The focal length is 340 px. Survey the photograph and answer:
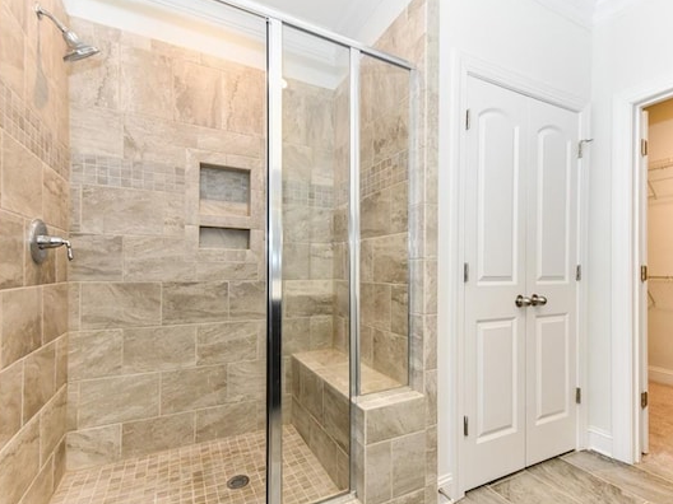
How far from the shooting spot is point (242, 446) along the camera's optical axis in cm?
208

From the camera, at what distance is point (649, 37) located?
1821 mm

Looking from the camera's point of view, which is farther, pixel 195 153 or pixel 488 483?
pixel 195 153

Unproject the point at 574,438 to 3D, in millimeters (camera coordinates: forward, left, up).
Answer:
(1959, -1402, -1101)

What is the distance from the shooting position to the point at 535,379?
72.6 inches

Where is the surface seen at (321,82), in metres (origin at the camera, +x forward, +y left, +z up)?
(1.69, 0.07, 0.83)

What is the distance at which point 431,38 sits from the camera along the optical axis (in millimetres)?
1610

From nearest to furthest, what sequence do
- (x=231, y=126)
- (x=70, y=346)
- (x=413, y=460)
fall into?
(x=413, y=460) → (x=70, y=346) → (x=231, y=126)

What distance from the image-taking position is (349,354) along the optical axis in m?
1.63

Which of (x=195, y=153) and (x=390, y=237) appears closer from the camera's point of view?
(x=390, y=237)

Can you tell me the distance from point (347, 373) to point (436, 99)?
4.48ft

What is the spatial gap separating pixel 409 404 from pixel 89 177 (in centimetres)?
201

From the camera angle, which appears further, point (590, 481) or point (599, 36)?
point (599, 36)

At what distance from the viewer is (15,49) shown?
132 centimetres

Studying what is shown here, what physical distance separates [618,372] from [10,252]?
9.47 feet

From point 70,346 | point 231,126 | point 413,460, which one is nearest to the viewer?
point 413,460

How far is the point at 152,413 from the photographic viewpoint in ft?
6.55

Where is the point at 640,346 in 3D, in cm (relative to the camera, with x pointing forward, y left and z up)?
(187, -172, -54)

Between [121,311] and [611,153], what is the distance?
2.92 meters

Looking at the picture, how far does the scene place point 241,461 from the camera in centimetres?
192

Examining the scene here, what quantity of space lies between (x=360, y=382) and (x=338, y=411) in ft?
0.55

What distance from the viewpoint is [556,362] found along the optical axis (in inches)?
75.3

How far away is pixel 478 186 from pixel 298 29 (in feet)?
3.59
